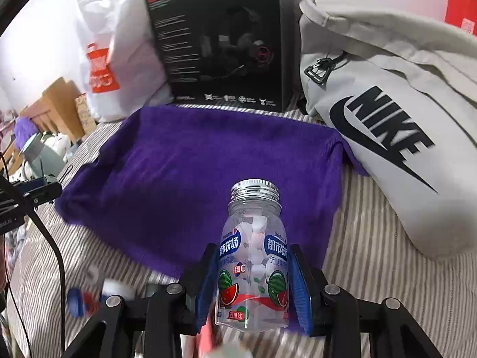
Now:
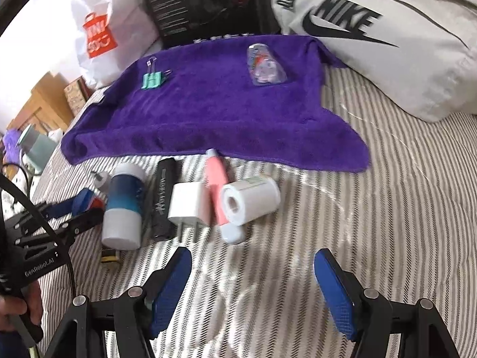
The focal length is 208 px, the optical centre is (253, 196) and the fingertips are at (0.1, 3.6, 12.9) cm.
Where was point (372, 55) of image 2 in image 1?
[403, 189]
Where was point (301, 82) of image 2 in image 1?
[315, 197]
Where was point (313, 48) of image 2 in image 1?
[337, 152]
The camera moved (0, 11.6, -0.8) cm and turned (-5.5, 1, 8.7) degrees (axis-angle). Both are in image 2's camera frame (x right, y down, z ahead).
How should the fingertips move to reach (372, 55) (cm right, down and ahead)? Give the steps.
Same point in image 1: (403, 189)
Lens distortion: too large to triangulate
Depth ≈ 16.6 cm
Right of the camera ≈ 13.5 cm
Down from the camera ≈ -16.1 cm
Offset = (right, down, depth) - fingertips = (13.5, -16.1, 16.6) - (0.1, 3.6, 12.9) = (13.4, -19.7, 3.7) cm
If I closed now, would that point be between the fingertips? no
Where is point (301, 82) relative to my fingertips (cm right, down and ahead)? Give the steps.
Same point in image 1: (315, 197)
Lens distortion: too large to triangulate
Depth ≈ 22.0 cm
Right of the camera ≈ 5.9 cm
Down from the camera ≈ -13.8 cm
Offset = (right, down, depth) - fingertips = (5.9, -13.8, 22.0) - (0.1, 3.6, 12.9) = (5.8, -17.4, 9.1) cm
If I closed now, would that point be between the fingertips? no
